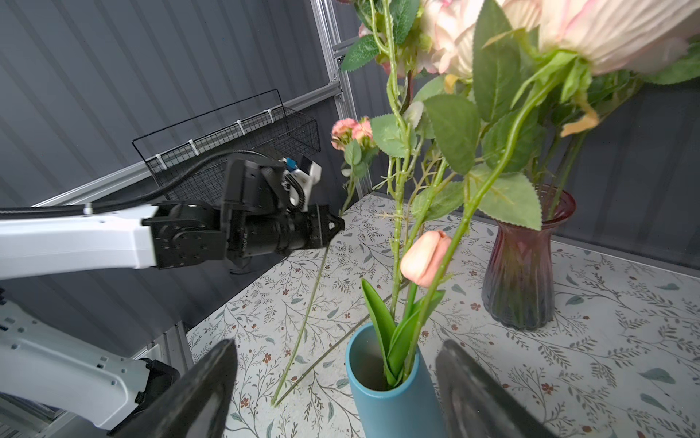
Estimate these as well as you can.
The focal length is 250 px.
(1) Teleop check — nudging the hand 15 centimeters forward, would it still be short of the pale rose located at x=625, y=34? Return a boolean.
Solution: False
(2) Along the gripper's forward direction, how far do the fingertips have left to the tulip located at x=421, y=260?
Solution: About 9.9 centimeters.
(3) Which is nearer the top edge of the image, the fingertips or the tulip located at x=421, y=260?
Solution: The tulip located at x=421, y=260.
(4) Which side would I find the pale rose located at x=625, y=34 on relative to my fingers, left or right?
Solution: Right.
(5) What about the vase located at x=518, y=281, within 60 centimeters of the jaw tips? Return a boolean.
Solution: True
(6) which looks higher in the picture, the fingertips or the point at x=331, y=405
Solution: The fingertips.
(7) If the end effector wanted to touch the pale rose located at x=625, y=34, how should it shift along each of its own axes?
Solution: Right 12.4 centimeters, up 10.6 centimeters, forward 6.7 centimeters.
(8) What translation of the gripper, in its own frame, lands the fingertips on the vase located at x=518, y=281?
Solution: Right 26.4 centimeters, down 15.7 centimeters, forward 22.3 centimeters.
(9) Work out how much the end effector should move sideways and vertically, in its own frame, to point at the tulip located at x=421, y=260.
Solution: Right 6.5 centimeters, down 3.0 centimeters.
